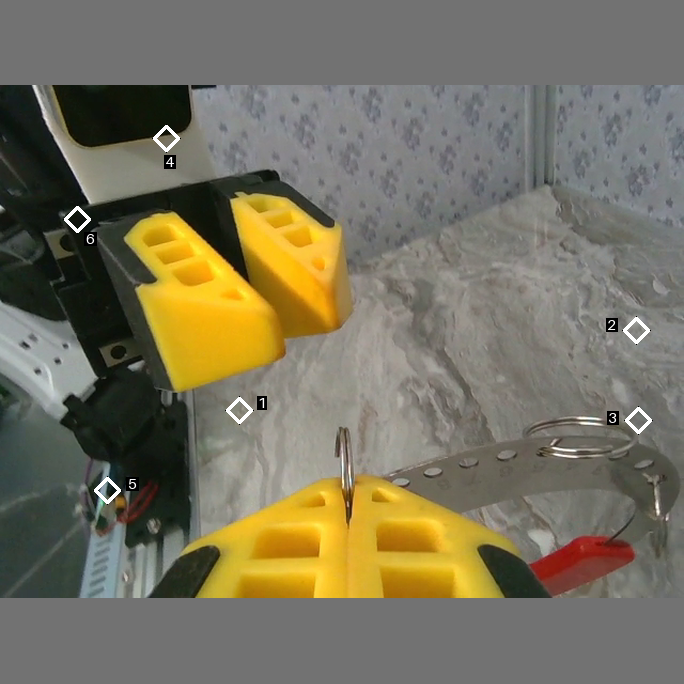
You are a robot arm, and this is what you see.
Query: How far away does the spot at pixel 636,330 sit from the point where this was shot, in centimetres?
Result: 46.6 centimeters
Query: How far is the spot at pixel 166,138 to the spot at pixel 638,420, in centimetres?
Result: 44.2 centimeters
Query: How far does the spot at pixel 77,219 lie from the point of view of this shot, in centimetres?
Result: 13.7 centimeters
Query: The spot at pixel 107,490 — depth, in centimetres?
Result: 49.4 centimeters
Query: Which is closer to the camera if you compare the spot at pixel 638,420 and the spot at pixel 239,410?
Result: the spot at pixel 638,420
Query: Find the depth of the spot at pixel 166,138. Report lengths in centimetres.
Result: 15.1 centimeters
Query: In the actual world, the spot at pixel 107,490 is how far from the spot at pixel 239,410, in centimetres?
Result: 17.9 centimeters
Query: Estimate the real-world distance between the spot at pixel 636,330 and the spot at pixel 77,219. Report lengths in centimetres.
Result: 53.3 centimeters
